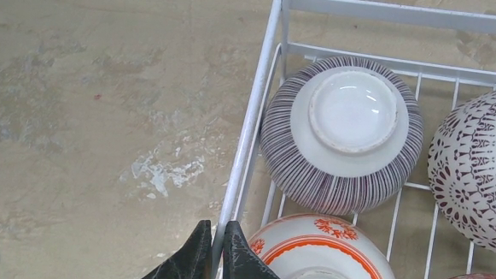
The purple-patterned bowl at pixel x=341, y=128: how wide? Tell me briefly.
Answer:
I'd estimate 4 inches.
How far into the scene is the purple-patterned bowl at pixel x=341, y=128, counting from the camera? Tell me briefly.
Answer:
Around 8 inches.
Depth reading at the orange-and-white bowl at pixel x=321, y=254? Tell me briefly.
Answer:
Roughly 8 inches.
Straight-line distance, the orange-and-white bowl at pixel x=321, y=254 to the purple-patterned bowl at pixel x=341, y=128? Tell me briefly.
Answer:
About 3 inches, straight-line.
